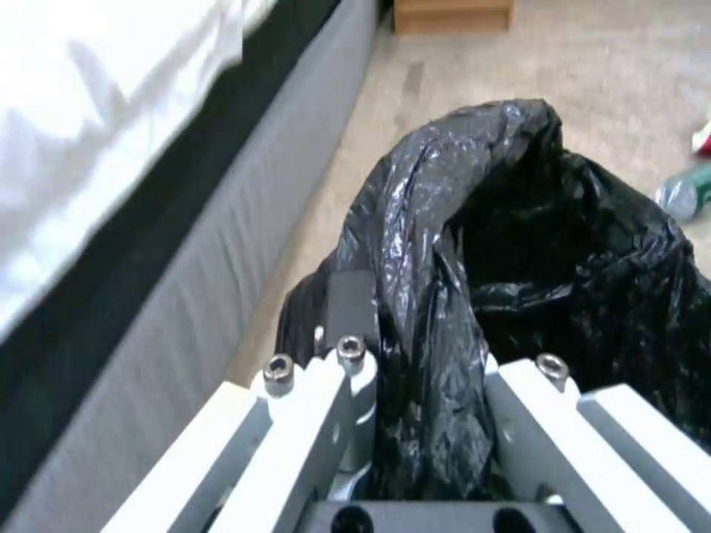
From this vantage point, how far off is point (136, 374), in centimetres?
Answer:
37.2 centimetres.
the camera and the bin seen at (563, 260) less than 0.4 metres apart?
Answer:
Yes.
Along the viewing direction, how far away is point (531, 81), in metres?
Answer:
1.003 metres.
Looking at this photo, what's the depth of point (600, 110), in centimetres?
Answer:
87.8 centimetres.
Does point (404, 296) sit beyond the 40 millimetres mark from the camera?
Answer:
Yes.
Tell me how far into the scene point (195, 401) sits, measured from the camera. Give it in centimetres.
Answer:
47.5 centimetres.
